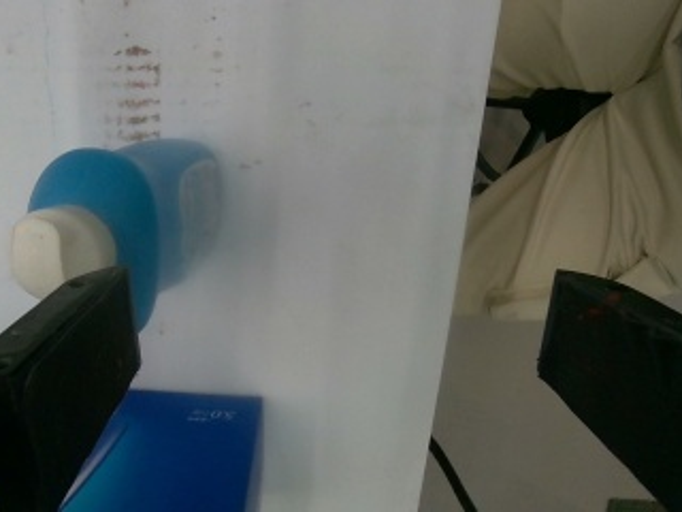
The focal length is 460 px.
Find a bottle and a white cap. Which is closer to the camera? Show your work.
Bottle: at (124, 203), depth ≈ 17.2 cm
White cap: at (62, 244), depth ≈ 14.7 cm
Compare the depths: 14.7 < 17.2
Closer to the camera: white cap
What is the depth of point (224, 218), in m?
0.34
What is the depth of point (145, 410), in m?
0.35
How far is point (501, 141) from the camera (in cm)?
92.9
